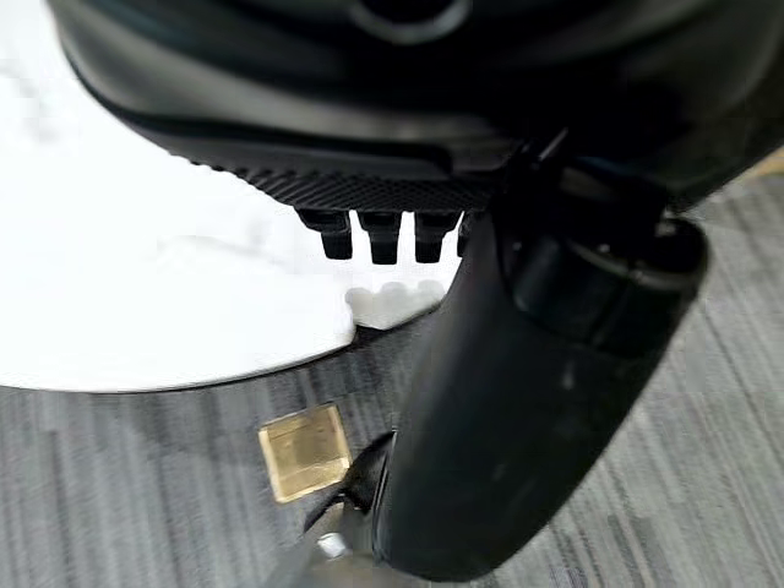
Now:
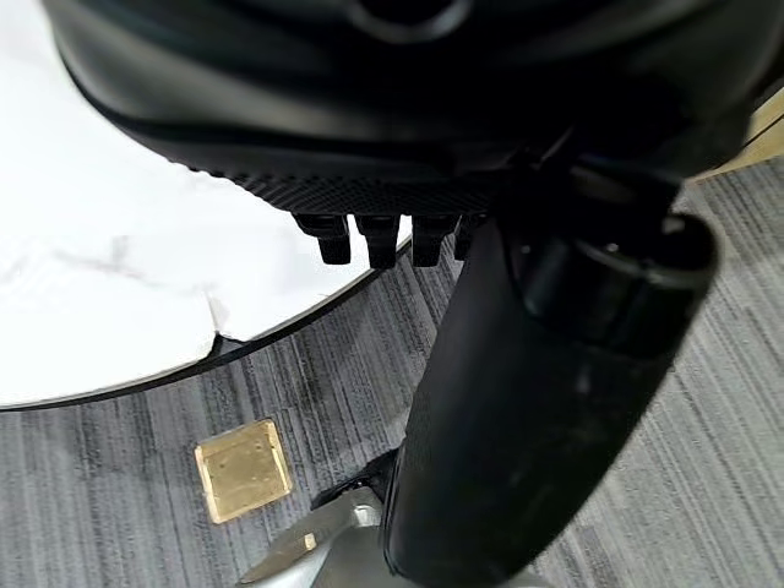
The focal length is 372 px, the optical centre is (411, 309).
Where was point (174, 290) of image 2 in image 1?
[300, 278]
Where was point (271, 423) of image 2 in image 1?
[333, 407]
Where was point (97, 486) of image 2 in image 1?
[166, 465]
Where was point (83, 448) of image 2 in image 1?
[152, 428]
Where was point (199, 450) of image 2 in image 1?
[264, 431]
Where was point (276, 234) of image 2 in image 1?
hidden
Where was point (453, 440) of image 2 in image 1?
on the gripper
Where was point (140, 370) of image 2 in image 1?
[274, 356]
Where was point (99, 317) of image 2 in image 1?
[231, 303]
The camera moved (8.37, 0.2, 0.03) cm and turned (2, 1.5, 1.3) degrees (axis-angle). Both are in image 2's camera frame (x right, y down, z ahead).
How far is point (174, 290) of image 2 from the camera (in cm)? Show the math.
In image 1: (300, 278)
Lens distortion: small
Without the rotation = (300, 278) rotated by (-2, -1.5, -1.3) degrees = (289, 293)
Parallax in x = 289 - 174 = 115 px
Pixels from centre = 289 - 411 = -122 px
Depth = (focal length * move right - pixels from centre * move ahead) / parallax = (372 * 8.37 - (-122) * 0.03) / 115 = (3113.64 - (-3.66)) / 115 = 3117.3 / 115 = 27.1 cm
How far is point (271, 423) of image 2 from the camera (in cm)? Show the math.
In image 1: (333, 407)
Lens distortion: small
Without the rotation = (333, 407) rotated by (-2, -1.5, -1.3) degrees = (324, 424)
Parallax in x = 324 - 271 = 53 px
Pixels from centre = 324 - 411 = -87 px
Depth = (focal length * move right - pixels from centre * move ahead) / parallax = (372 * 8.37 - (-87) * 0.03) / 53 = (3113.64 - (-2.61)) / 53 = 3116.25 / 53 = 58.8 cm
